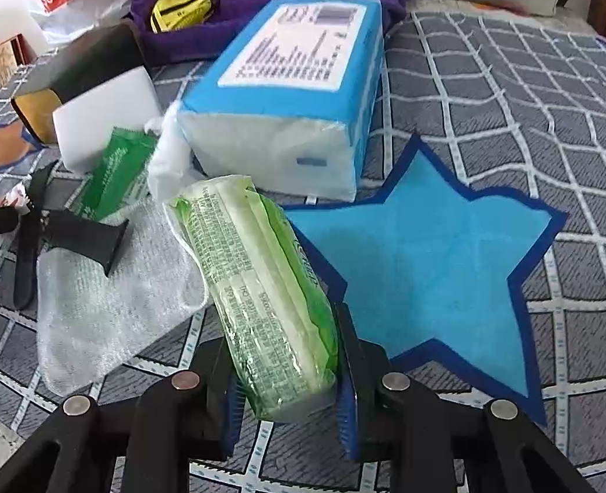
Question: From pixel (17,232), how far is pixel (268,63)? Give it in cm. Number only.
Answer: 22

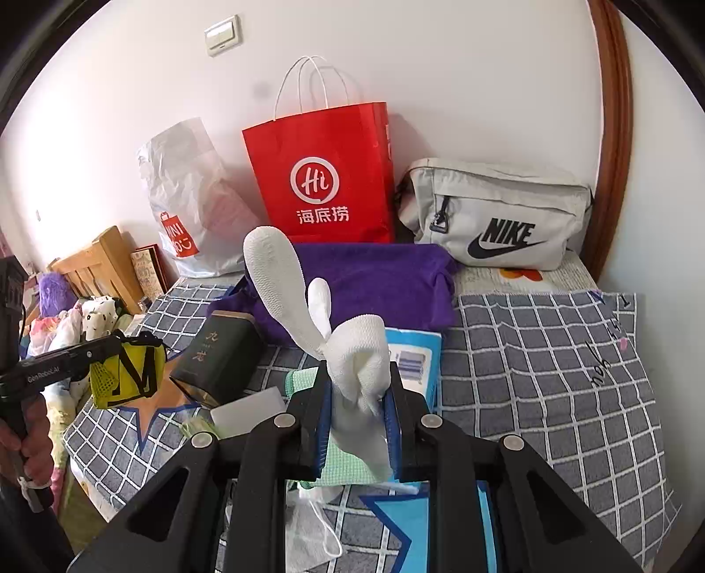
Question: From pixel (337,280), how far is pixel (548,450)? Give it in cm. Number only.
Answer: 39

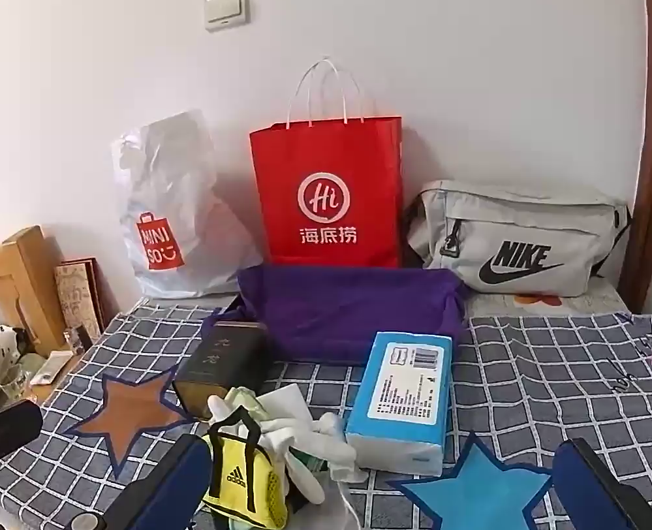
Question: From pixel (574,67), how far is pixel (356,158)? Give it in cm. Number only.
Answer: 44

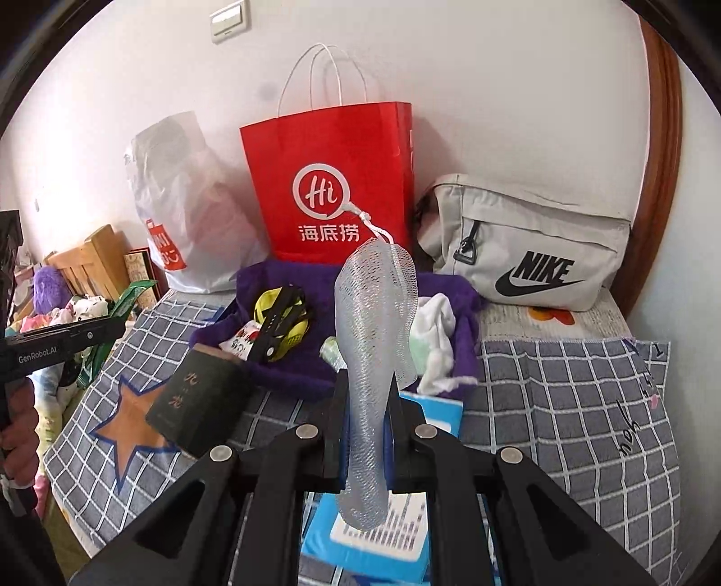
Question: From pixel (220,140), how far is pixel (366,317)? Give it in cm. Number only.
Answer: 56

